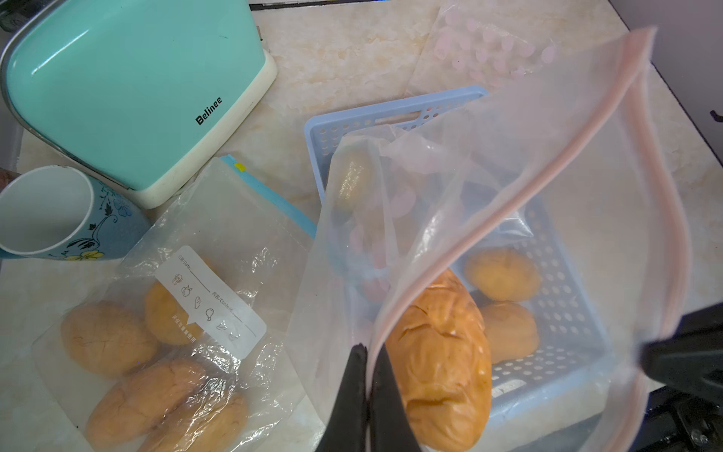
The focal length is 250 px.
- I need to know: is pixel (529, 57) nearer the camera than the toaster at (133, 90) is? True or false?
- false
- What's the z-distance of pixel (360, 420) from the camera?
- Estimated at 6 centimetres.
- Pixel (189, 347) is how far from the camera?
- Close to 26 centimetres.
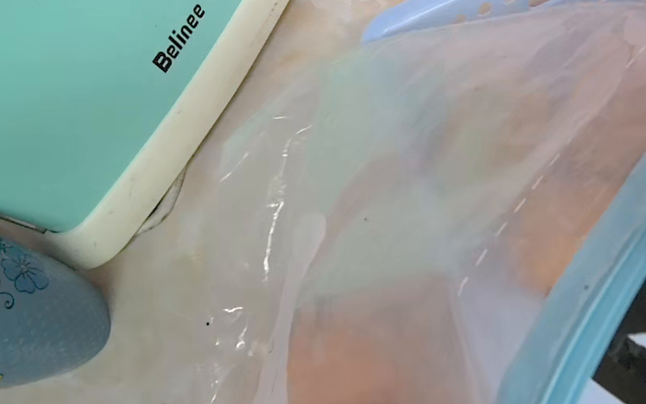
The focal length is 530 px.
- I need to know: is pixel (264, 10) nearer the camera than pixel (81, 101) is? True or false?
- false
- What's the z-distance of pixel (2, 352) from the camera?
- Estimated at 31 centimetres.
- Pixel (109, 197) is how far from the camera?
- Close to 37 centimetres.
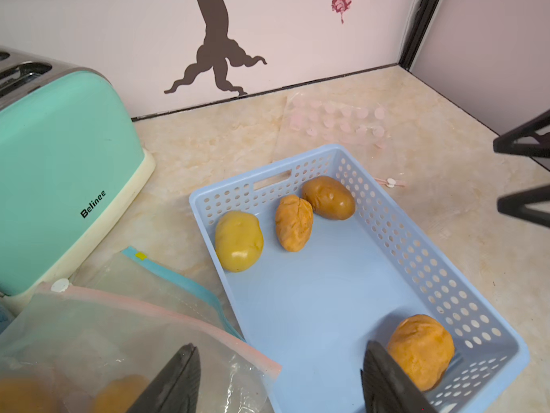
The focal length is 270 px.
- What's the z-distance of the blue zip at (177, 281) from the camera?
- Estimated at 36 centimetres.
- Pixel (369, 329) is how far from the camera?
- Close to 35 centimetres.
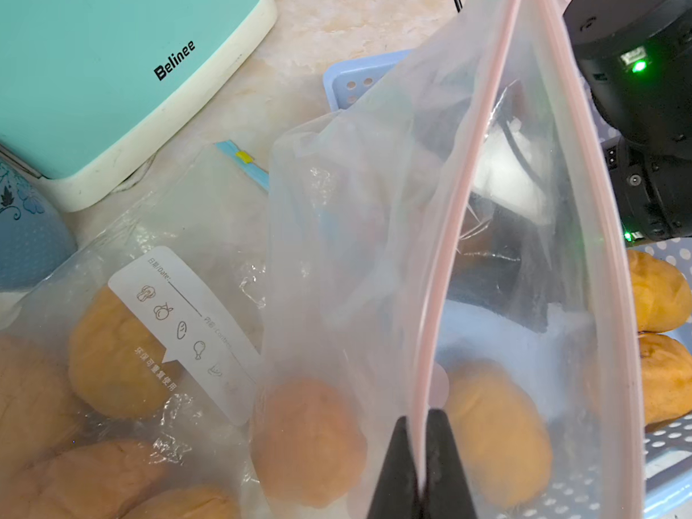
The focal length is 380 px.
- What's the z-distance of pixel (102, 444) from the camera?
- Estimated at 27 centimetres.
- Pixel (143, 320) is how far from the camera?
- Close to 27 centimetres.
